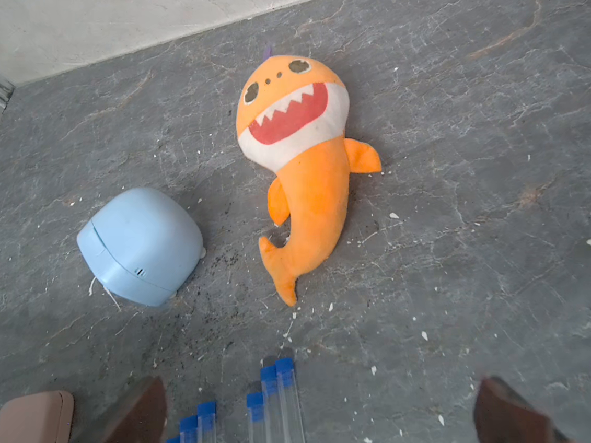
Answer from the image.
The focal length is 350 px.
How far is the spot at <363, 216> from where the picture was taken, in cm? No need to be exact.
35 centimetres
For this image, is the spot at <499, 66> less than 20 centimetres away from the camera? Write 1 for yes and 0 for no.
0
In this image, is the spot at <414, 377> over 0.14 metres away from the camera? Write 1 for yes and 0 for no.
1
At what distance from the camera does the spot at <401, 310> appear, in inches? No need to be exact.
12 inches
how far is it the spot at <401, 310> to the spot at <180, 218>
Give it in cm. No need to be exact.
23 centimetres
